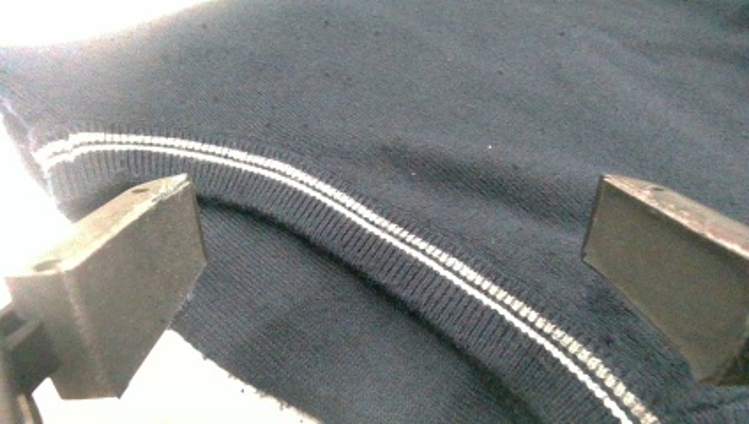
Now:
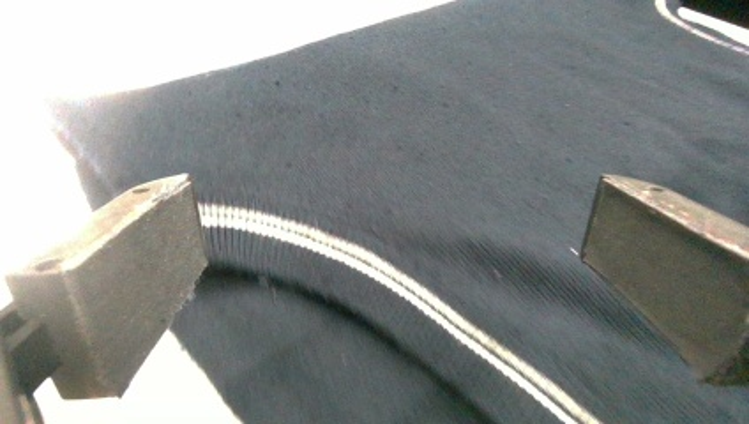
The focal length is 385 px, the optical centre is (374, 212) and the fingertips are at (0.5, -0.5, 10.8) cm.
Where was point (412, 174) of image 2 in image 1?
[338, 96]
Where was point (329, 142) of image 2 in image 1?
[257, 76]
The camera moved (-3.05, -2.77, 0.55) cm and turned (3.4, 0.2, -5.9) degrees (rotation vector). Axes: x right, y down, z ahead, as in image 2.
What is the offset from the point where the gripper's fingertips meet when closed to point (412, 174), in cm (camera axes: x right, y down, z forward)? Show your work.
Match in image 1: (338, 96)
Lens distortion: small
Corrected for the turn = (338, 96) rotated by (-3.4, -0.2, 5.9) degrees = (348, 117)
Disparity in x = 348 - 412 = -64 px
Pixels from centre = 348 - 374 = -26 px
Depth = (focal length × move right - pixels from centre × move ahead) / disparity = (385 × (-3.05) - (-26) × 0.55) / (-64) = (-1174.25 - (-14.3)) / (-64) = -1159.95 / (-64) = 18.1 cm
Right of the camera = (x - centre x) × depth / focal length = (412 - 374) × 18.1 / 385 = 1.8 cm
Down from the camera = (y - centre y) × depth / focal length = (174 - 212) × 18.1 / 385 = -1.8 cm
From the fingertips = (right, down, depth) - fingertips = (1.8, -1.8, 18.1) - (0.5, -0.5, 10.8) = (1.3, -1.3, 7.3) cm
Between the fingers? no
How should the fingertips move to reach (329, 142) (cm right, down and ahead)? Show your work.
Match in image 1: (257, 76)
Lens distortion: small
Corrected for the turn = (257, 76) rotated by (-3.4, -0.2, 5.9) degrees = (271, 90)
Disparity in x = 271 - 329 = -58 px
Pixels from centre = 271 - 374 = -103 px
Depth = (focal length × move right - pixels from centre × move ahead) / disparity = (385 × (-3.05) - (-103) × 0.55) / (-58) = (-1174.25 - (-56.65)) / (-58) = -1117.6 / (-58) = 19.3 cm
Right of the camera = (x - centre x) × depth / focal length = (329 - 374) × 19.3 / 385 = -2.3 cm
Down from the camera = (y - centre y) × depth / focal length = (142 - 212) × 19.3 / 385 = -3.5 cm
From the fingertips = (right, down, depth) - fingertips = (-2.3, -3.5, 19.3) - (0.5, -0.5, 10.8) = (-2.8, -3.0, 8.5) cm
Between the fingers? no
